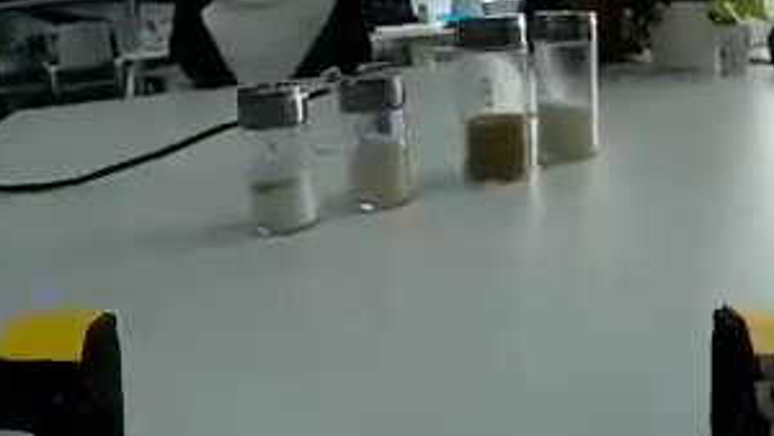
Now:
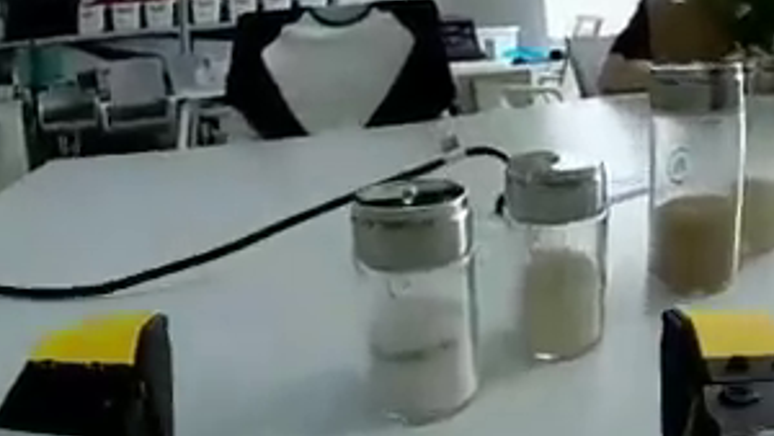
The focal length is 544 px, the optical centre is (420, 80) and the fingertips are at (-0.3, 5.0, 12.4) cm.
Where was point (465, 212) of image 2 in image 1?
[304, 96]
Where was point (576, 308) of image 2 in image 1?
[389, 173]
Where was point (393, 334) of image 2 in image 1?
[260, 173]
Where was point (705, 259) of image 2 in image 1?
[503, 157]
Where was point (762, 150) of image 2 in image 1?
[562, 83]
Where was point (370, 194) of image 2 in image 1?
[252, 89]
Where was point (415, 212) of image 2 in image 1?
[272, 91]
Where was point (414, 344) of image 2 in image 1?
[271, 178]
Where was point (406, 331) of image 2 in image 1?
[268, 171]
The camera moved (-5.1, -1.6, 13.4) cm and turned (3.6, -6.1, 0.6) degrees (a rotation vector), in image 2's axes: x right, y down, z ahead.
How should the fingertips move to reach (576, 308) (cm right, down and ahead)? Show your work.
Match in image 1: (389, 173)
Lens distortion: too large to triangulate
Depth ≈ 21.2 cm
Right of the camera ≈ 6.7 cm
Down from the camera ≈ 9.7 cm
From the fingertips = (right, down, depth) - fingertips = (6.7, 9.7, 21.2) - (-0.3, 5.0, 12.4) = (7.0, 4.7, 8.8) cm
Would the fingertips close on that exact spot? no
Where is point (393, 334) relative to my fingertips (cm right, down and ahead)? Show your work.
Match in image 1: (260, 173)
Lens distortion: too large to triangulate
Depth ≈ 17.6 cm
Right of the camera ≈ -1.0 cm
Down from the camera ≈ 8.9 cm
From the fingertips = (right, down, depth) - fingertips = (-1.0, 8.9, 17.6) - (-0.3, 5.0, 12.4) = (-0.7, 3.9, 5.2) cm
Would the fingertips close on that exact spot? no
